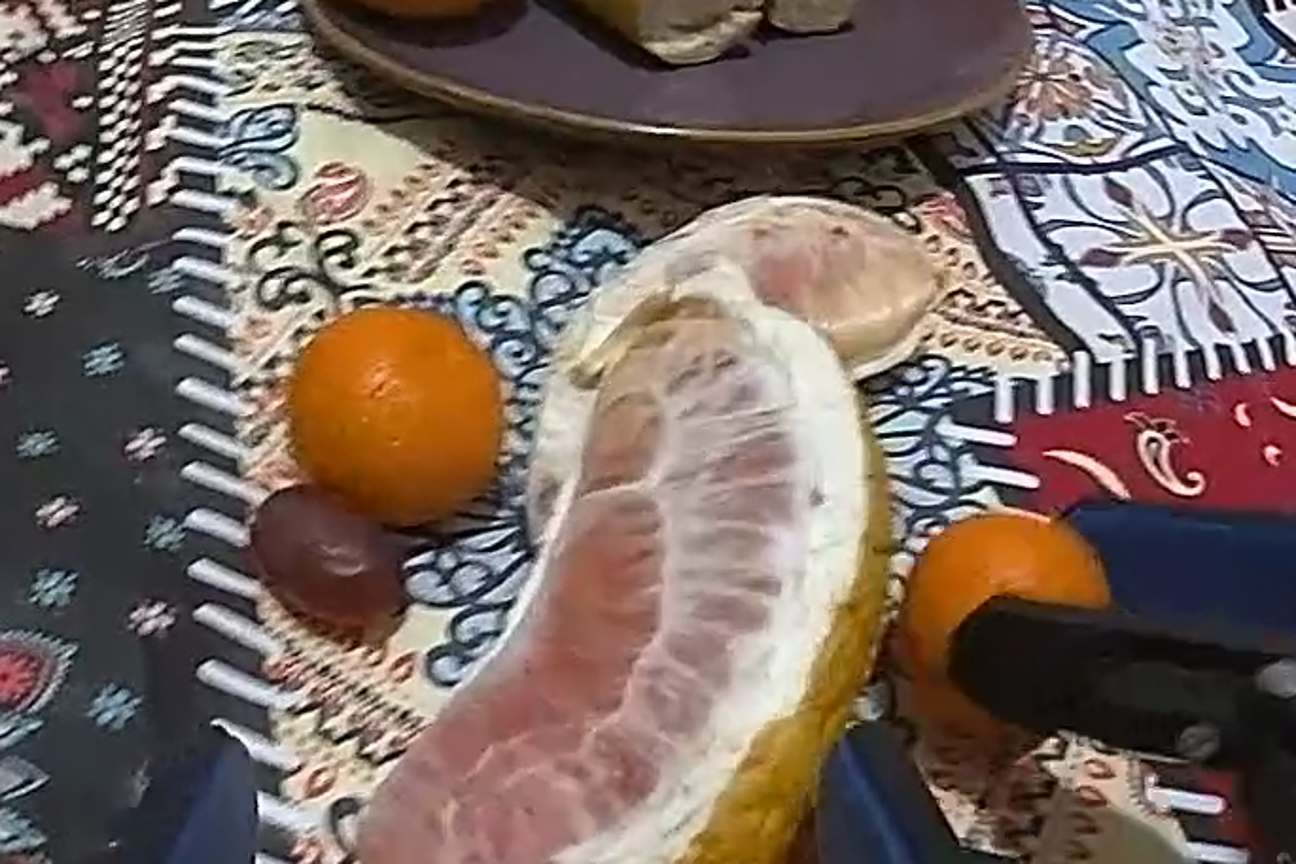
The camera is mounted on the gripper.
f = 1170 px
Input: To bring the dark date horizontally closer to the pomelo wedge, is moving it leftward in the image the wrong way?
Output: Yes.
Input: After rotating the frame by 180°, which direction from the pomelo wedge, left or right, would you look to find the dark date?
Output: Right.
